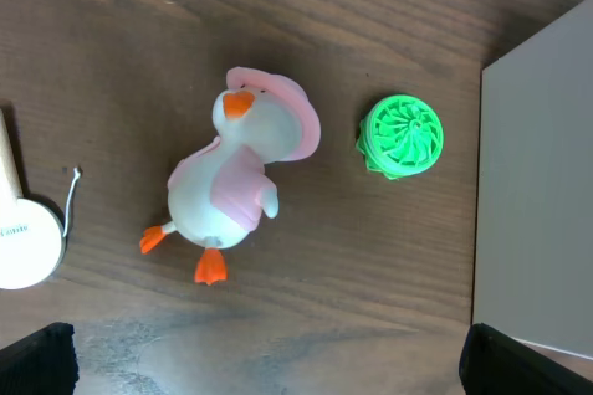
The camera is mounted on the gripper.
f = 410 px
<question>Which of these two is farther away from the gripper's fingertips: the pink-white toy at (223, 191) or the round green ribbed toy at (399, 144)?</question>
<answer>round green ribbed toy</answer>
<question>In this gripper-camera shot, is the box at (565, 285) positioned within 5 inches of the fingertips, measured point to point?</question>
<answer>No.</answer>
